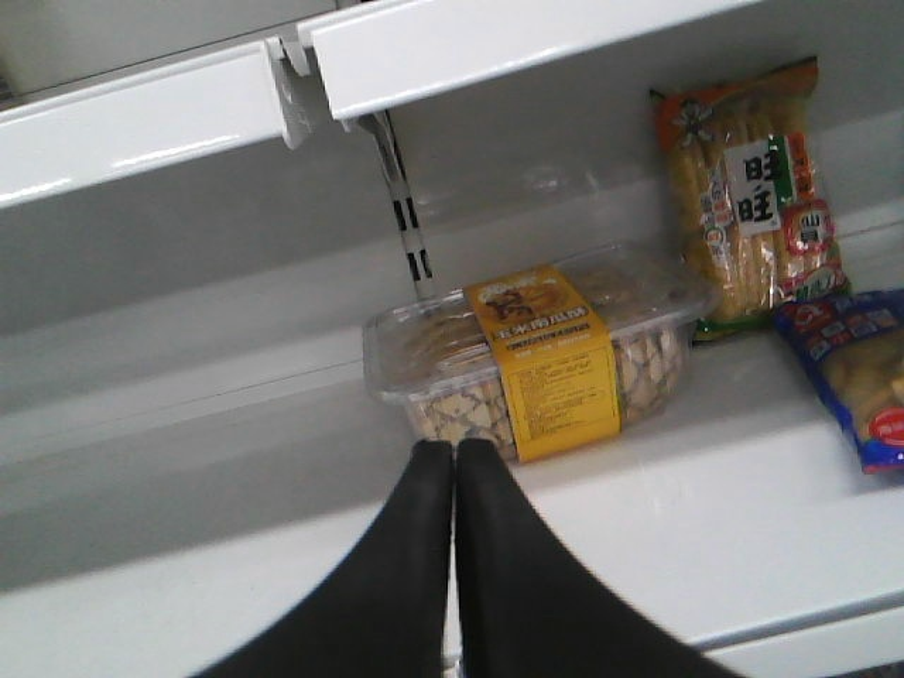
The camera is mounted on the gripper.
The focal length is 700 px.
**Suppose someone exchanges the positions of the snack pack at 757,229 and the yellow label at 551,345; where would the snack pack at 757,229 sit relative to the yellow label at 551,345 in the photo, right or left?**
left

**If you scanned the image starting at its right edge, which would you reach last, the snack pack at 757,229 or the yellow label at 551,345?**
the yellow label

